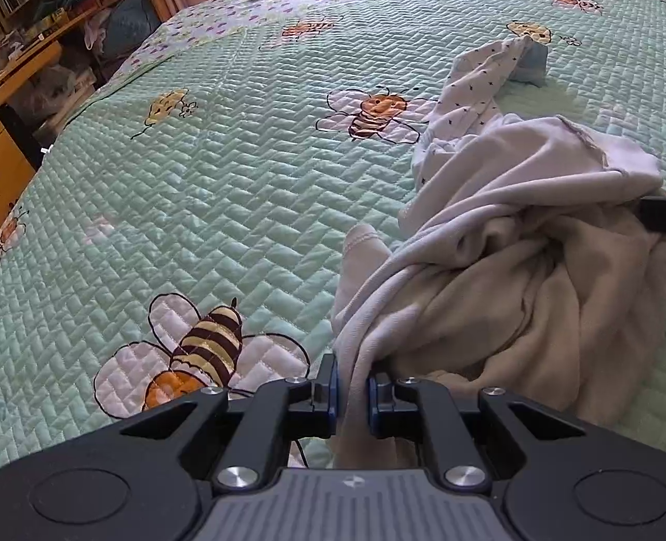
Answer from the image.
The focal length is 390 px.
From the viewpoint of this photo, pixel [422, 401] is 9 cm away.
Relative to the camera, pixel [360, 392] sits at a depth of 12 cm.
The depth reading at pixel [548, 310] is 14 cm.
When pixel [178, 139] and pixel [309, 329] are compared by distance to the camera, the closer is pixel [309, 329].
